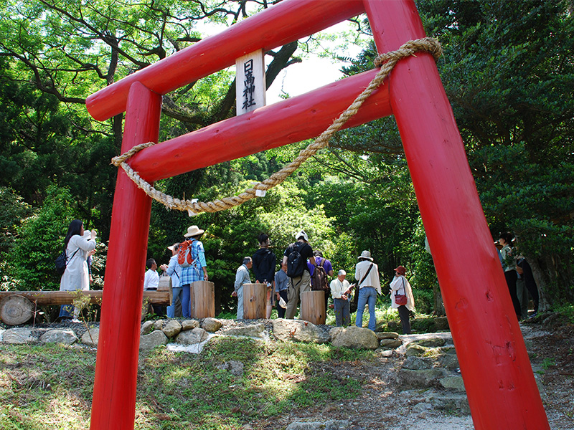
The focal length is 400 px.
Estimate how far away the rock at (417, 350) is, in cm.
616.4
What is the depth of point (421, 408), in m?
4.37
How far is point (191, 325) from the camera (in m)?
5.97
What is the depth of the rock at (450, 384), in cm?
484.0
